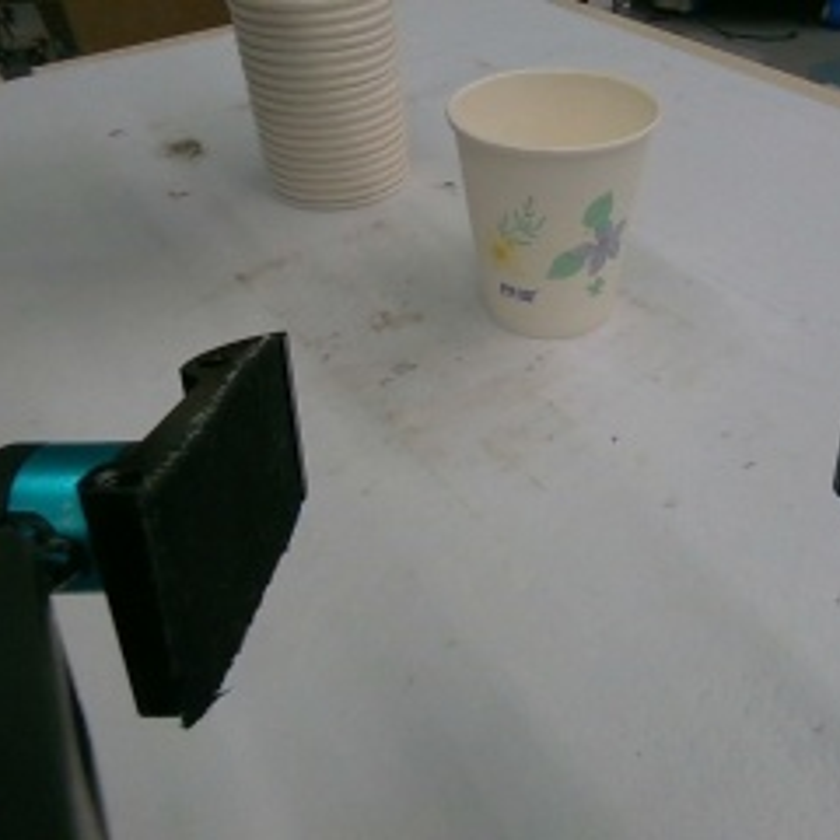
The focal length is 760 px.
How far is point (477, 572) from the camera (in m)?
0.218
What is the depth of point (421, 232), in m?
0.354
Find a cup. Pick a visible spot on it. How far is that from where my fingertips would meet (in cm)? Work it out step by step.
Where the fingertips would meet: pixel (570, 463), depth ≈ 11.2 cm
Cup: pixel (554, 127), depth ≈ 29.3 cm
Ahead = object depth - fingertip depth = 29.3 - 11.2 = 18.1 cm
Right of the fingertips ≈ 0.8 cm
Down from the fingertips ≈ -11.9 cm
Straight-line distance = √(ahead² + right² + down²) = √(18.1² + 0.8² + (-11.9)²) = 21.7 cm
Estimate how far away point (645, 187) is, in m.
0.387
